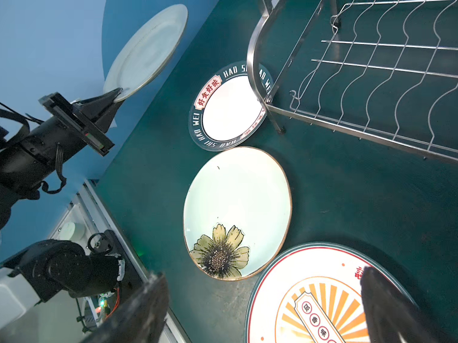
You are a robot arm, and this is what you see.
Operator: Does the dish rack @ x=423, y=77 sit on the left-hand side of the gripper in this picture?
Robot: No.
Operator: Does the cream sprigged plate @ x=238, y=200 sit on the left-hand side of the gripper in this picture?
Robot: Yes.
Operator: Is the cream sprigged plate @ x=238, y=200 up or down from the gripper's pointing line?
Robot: Shift down.
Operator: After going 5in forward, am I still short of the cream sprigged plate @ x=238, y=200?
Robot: Yes.
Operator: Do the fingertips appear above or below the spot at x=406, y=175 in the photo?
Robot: In the photo, the fingertips are below the spot at x=406, y=175.
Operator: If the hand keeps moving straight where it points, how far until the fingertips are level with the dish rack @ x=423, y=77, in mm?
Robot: It's 244mm.
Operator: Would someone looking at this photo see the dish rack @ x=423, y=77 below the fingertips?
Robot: No.
